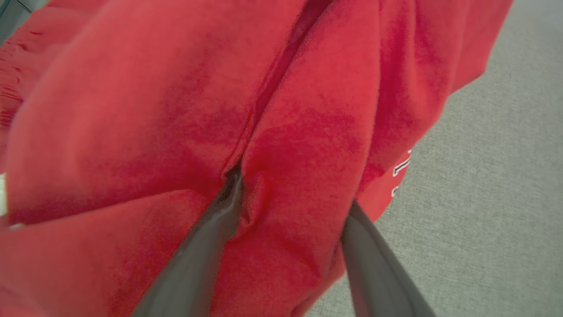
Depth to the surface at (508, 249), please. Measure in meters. Roughly 0.138 m
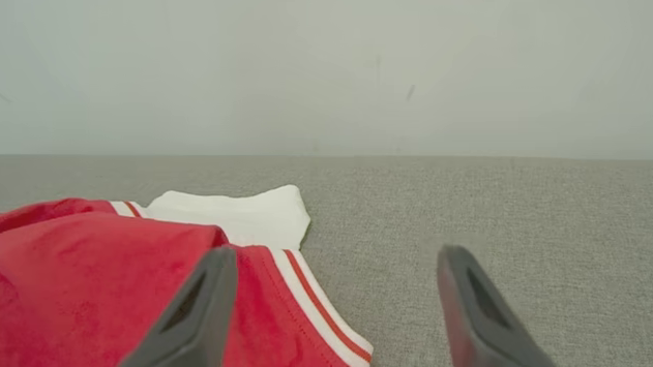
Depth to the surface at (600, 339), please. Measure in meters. Roughly 0.227 m
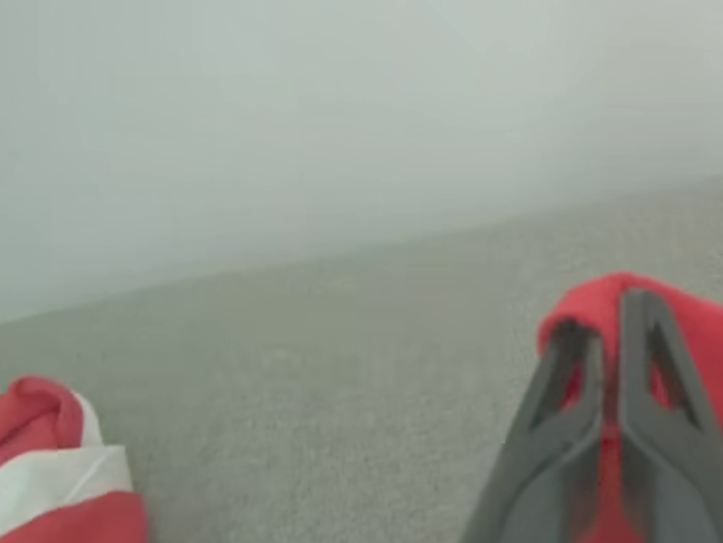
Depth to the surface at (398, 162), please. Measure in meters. Roughly 0.523 m
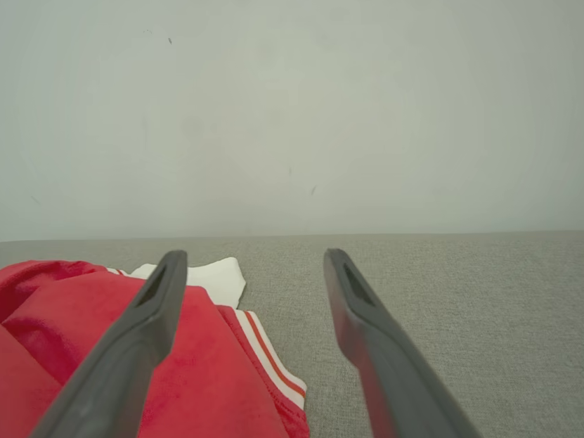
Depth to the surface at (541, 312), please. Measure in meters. Roughly 0.252 m
